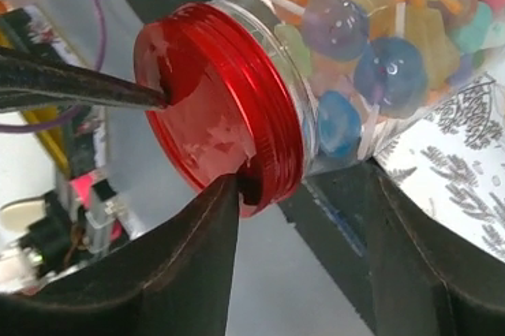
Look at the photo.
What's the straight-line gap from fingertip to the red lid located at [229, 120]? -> Around 2.8 cm.
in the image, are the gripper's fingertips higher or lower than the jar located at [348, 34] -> Lower.
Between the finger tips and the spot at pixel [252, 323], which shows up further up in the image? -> The finger tips.
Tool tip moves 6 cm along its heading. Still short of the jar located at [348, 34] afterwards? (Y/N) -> N.
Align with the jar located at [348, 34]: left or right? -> Right.
